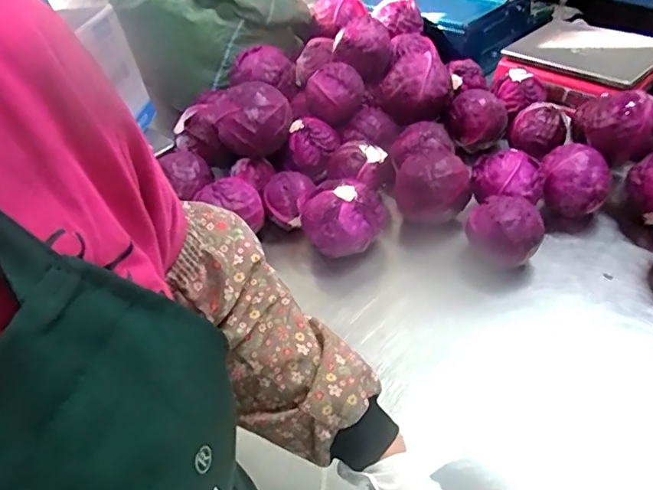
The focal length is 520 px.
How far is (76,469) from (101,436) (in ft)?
0.049

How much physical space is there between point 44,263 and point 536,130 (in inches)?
37.09

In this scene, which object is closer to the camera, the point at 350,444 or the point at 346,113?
the point at 350,444

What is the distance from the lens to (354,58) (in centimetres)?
102.6

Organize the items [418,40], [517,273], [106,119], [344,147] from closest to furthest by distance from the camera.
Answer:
[106,119], [517,273], [344,147], [418,40]

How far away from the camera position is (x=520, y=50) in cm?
116.3

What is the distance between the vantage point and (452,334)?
2.402ft

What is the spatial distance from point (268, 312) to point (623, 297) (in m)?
0.566

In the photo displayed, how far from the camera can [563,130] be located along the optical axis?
0.958 m

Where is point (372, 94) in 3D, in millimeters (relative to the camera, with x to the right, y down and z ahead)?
(100, -326, 1113)

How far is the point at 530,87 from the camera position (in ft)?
3.463

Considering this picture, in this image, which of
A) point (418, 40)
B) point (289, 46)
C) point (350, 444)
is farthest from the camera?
point (289, 46)

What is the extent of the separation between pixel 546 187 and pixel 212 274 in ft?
2.119

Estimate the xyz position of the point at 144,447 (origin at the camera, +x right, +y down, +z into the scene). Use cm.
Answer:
(-8.0, 9.0, 23.2)

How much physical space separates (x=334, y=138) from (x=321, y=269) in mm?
280

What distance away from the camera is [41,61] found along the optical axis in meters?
0.231

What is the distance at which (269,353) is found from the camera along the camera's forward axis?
435 mm

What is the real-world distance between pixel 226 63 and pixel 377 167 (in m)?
0.520

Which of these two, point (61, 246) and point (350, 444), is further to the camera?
point (350, 444)

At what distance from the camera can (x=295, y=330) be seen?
451 mm

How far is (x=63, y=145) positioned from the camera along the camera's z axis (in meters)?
0.239

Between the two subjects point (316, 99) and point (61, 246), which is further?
point (316, 99)

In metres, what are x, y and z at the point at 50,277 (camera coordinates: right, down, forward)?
(-0.113, 0.013, 0.217)
